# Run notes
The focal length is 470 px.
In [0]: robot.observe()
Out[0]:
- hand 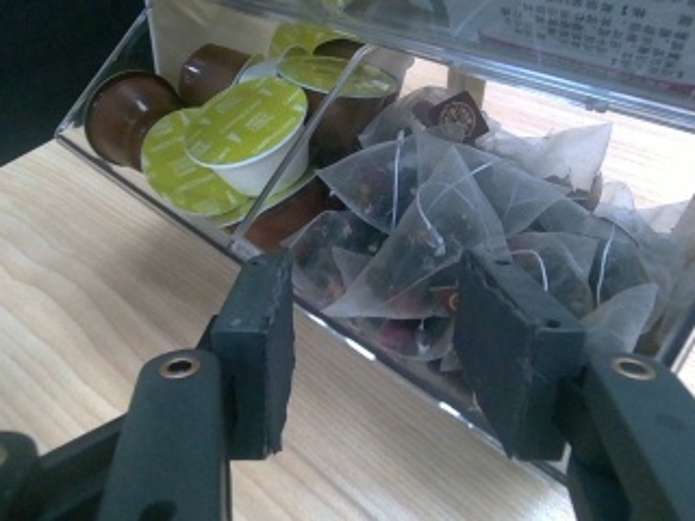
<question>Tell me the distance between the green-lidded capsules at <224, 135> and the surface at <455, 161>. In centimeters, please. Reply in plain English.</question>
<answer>It's about 9 centimetres.</answer>
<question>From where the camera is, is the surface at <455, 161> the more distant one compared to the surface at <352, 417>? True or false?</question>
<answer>False.</answer>
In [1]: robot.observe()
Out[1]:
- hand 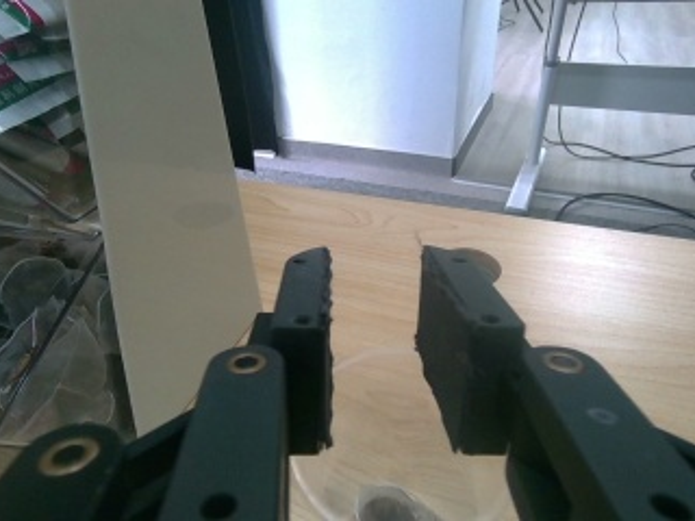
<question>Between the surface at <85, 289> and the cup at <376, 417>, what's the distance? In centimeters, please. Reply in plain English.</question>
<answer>roughly 16 centimetres</answer>
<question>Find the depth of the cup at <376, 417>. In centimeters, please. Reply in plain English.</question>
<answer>26 centimetres or so.</answer>
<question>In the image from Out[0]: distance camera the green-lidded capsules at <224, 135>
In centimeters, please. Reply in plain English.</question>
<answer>I'd estimate 19 centimetres.</answer>
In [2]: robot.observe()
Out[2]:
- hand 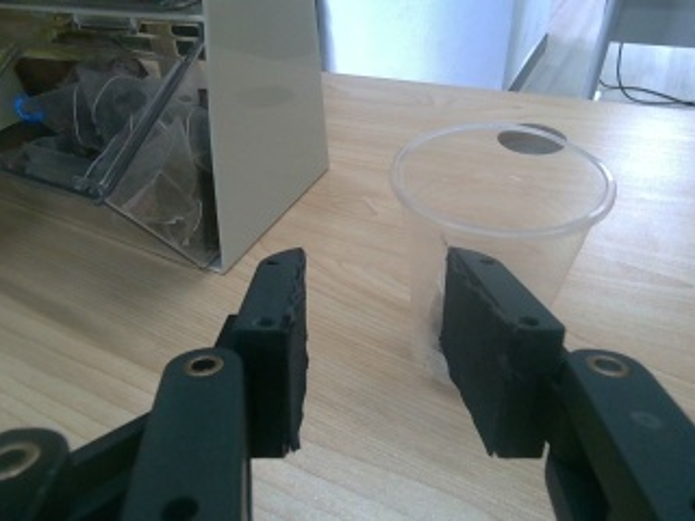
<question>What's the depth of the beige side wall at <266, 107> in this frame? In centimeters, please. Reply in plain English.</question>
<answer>It's roughly 26 centimetres from the lens.</answer>
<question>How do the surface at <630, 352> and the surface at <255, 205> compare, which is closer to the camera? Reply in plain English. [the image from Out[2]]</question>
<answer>It looks like the surface at <630, 352> is nearer.</answer>
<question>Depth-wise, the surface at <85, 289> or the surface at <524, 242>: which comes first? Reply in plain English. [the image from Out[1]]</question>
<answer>That would be the surface at <85, 289>.</answer>
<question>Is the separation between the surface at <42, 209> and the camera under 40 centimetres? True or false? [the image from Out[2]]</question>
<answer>True.</answer>
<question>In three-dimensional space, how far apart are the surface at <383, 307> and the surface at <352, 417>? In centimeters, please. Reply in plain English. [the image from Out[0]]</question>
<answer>It's about 7 centimetres.</answer>
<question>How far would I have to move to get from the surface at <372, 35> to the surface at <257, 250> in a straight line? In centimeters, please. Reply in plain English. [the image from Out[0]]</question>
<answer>Around 8 centimetres, point to point.</answer>
